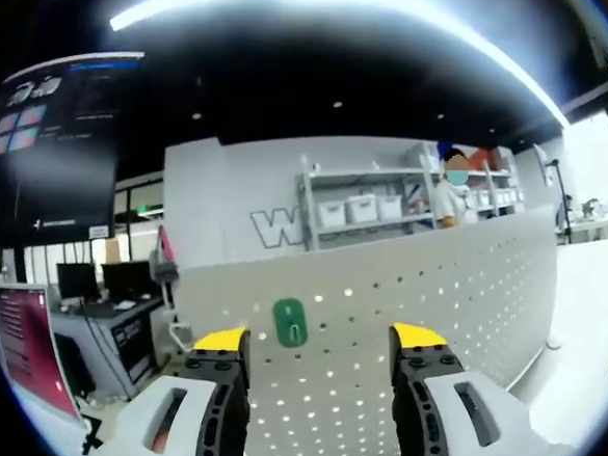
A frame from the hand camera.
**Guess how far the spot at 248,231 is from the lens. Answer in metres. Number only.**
2.652

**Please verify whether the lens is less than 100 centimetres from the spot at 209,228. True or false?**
false

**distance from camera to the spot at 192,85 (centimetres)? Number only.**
165.4

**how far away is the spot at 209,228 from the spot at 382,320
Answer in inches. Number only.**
101.0

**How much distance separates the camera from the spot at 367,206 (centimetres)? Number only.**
215.3

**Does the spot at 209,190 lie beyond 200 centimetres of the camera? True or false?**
true

